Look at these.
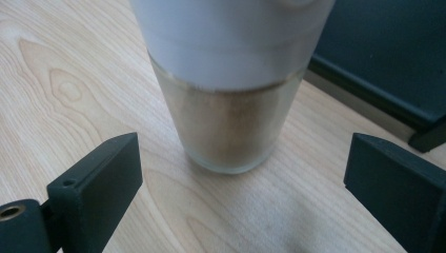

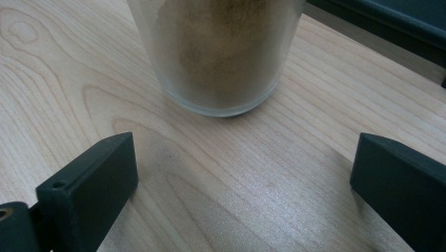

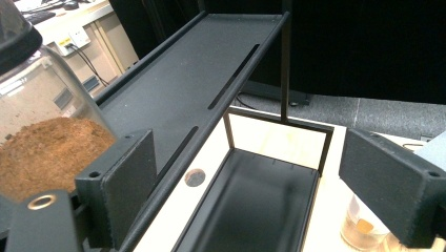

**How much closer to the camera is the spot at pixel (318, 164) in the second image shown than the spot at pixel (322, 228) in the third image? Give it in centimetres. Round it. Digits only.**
29

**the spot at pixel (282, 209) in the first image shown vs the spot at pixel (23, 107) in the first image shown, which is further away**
spot at pixel (23, 107) in the first image shown

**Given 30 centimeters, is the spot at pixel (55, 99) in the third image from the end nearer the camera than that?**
yes

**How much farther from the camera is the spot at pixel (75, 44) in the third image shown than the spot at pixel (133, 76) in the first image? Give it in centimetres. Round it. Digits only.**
100

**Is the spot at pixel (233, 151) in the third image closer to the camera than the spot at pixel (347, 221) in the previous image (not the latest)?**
no

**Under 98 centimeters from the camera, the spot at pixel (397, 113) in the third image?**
no

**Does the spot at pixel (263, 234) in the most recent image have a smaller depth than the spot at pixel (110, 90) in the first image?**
no

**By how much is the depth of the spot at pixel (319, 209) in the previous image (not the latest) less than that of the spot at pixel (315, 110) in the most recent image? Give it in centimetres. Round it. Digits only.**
128

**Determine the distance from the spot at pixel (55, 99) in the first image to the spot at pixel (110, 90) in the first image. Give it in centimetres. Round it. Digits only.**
3

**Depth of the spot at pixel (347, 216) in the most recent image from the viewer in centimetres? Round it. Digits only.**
32

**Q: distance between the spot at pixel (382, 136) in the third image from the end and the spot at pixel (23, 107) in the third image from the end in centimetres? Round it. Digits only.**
21

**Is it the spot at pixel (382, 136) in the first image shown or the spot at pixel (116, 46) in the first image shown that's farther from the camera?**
spot at pixel (116, 46) in the first image shown

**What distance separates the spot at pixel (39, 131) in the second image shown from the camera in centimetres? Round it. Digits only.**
9

